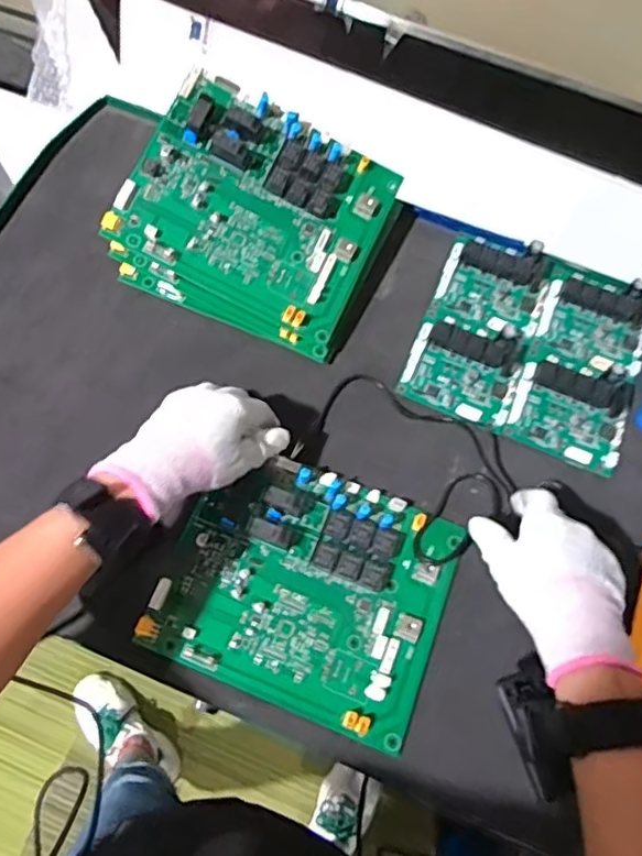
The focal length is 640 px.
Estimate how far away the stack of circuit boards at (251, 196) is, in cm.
54.6
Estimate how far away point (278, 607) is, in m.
0.46
